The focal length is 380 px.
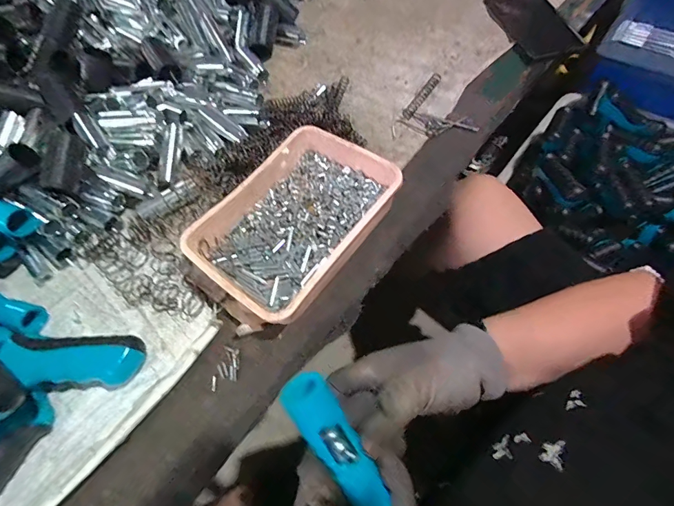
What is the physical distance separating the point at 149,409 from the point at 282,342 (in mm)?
123

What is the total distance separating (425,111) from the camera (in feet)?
1.57

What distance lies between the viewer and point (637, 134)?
73.0 centimetres

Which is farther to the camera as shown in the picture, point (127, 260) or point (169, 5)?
point (169, 5)

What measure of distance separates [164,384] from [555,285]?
45.8 centimetres

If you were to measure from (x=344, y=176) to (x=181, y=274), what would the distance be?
201mm

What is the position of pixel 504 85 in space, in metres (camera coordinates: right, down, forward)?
(0.216, -0.217, 0.495)

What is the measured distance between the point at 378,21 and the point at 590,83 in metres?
0.49

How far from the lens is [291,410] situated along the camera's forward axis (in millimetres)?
231

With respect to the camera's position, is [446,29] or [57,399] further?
[446,29]

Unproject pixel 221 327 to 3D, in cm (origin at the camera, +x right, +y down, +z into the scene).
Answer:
(-10.9, 7.0, 36.3)

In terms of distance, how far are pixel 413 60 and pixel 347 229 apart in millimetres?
294

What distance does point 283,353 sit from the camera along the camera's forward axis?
0.35 metres

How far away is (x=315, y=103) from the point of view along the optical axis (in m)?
0.49

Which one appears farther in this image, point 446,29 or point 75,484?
point 446,29

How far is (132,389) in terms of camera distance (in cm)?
34.2

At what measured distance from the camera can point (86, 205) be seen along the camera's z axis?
16.90 inches

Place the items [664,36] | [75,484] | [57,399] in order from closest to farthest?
[75,484] < [57,399] < [664,36]

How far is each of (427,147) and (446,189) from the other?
0.188 feet

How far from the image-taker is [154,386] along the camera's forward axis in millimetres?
337

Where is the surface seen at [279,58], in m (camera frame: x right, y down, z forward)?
(-0.086, -0.291, 0.573)

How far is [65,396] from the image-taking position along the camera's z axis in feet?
1.15

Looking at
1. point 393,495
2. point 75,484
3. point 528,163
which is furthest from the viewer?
point 528,163
